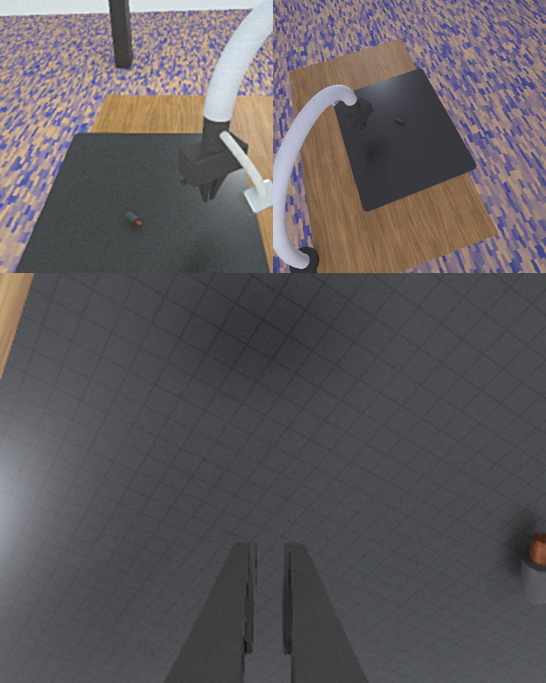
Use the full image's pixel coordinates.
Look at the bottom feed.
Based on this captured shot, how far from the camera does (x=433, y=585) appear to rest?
0.24 m

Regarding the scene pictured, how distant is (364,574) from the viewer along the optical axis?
0.760 feet

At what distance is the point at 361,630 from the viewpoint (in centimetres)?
26.2

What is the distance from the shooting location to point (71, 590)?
237 millimetres

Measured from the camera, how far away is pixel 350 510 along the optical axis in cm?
20.4

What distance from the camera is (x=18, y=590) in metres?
0.24

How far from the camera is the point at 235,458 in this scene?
18.5cm
